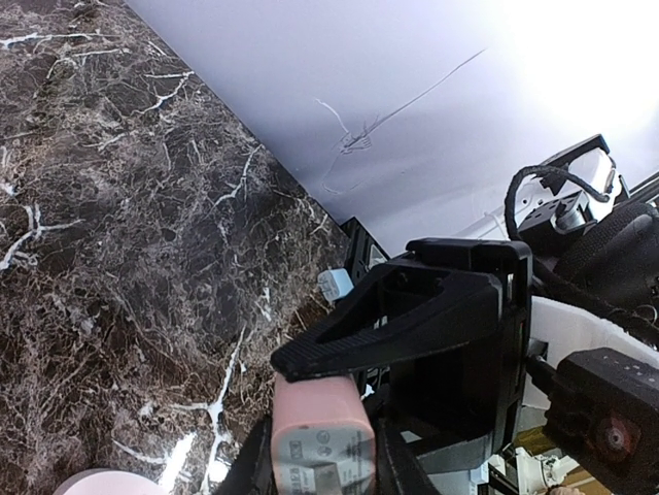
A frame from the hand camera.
### What's the camera's distance to the spot at x=518, y=163?
A) 59.4 cm B) 14.0 cm C) 28.8 cm
A

### What's the camera's distance to the spot at x=524, y=143?
A) 56.8 cm B) 131.9 cm C) 37.3 cm D) 86.6 cm
A

### What's the camera's distance to the spot at x=101, y=88?
A) 3.4 cm B) 7.3 cm C) 34.1 cm D) 15.8 cm
C

